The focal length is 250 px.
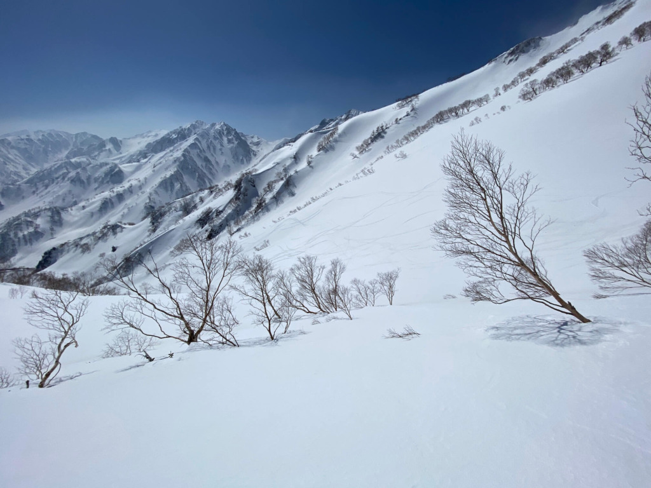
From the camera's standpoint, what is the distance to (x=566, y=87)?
116ft

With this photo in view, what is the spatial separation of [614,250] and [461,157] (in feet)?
38.6

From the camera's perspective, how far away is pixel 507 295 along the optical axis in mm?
12672

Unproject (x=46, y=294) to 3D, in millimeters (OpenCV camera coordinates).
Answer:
(-17823, 3224, 15758)

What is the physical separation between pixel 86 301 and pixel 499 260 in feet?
71.6

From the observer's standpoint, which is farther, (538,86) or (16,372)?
(538,86)

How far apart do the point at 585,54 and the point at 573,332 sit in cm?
7944

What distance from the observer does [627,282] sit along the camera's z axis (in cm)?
901

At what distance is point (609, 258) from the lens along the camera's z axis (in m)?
11.3

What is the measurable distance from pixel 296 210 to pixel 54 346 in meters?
47.7

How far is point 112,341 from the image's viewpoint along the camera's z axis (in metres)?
14.1

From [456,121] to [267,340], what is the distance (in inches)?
2582

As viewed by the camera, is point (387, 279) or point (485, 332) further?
point (387, 279)

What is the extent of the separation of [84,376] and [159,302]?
615 inches

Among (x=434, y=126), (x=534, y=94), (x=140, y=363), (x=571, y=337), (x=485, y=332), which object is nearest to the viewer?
(x=571, y=337)

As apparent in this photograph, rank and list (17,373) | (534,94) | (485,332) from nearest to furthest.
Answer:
(485,332), (17,373), (534,94)

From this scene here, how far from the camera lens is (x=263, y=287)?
13.6m

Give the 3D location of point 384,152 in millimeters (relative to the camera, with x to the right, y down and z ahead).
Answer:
(17911, -27681, 74438)

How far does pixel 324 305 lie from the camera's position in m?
17.5

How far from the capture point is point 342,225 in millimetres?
36344

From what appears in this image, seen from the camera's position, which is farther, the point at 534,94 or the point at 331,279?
the point at 534,94

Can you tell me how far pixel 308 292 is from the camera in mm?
19234

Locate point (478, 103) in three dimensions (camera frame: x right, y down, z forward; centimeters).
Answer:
(4379, -4033, 7075)
